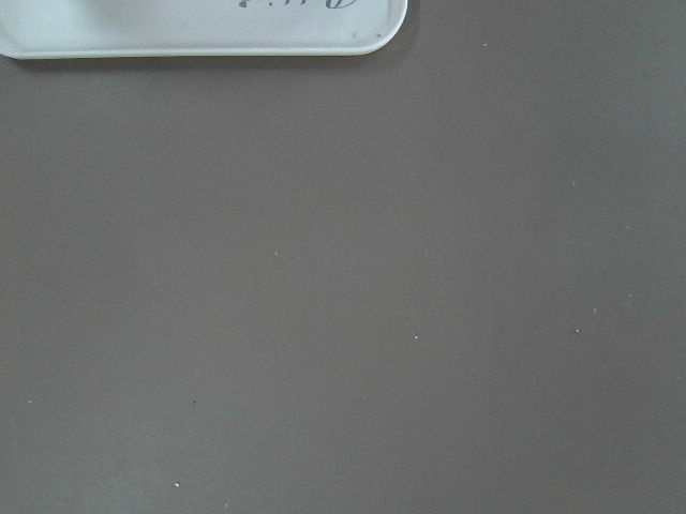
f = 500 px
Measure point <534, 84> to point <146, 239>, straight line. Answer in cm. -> 29
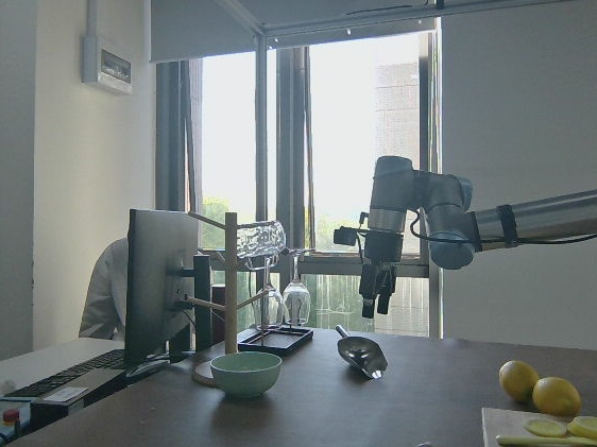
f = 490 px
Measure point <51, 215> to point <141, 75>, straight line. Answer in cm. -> 120
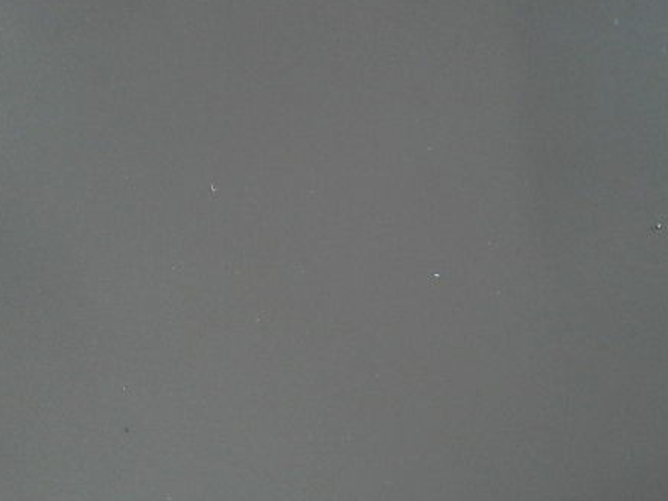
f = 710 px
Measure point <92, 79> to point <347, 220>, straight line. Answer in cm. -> 14
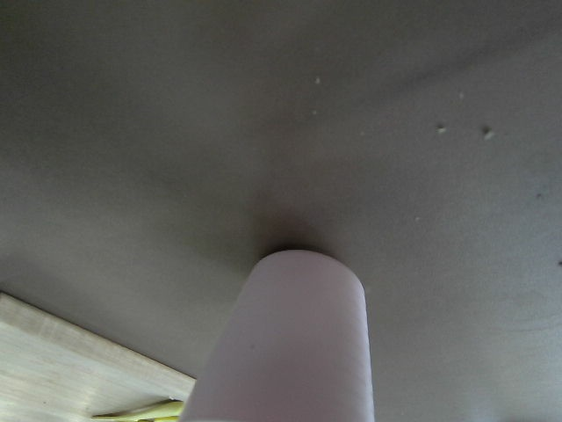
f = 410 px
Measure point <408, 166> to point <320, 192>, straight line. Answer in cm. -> 3
